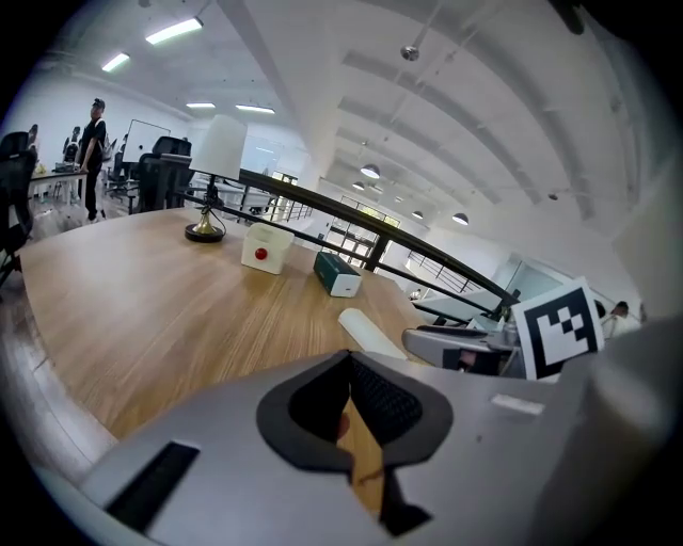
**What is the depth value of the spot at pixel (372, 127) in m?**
3.351 m

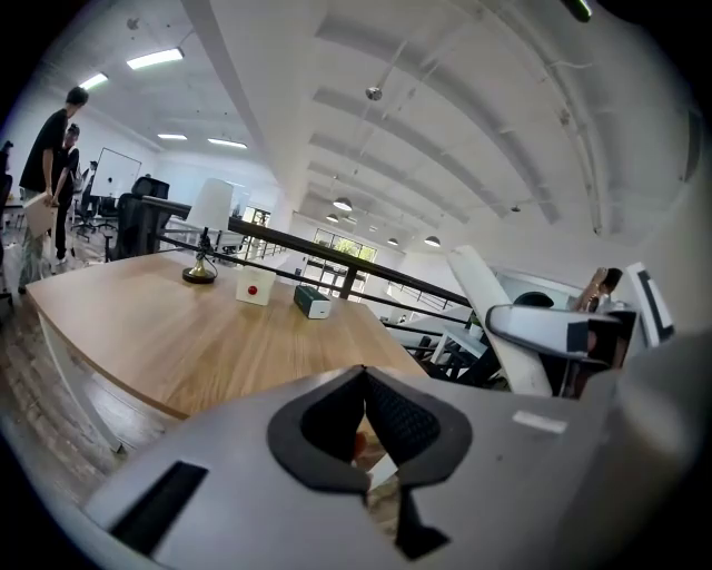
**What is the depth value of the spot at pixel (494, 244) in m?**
4.370 m

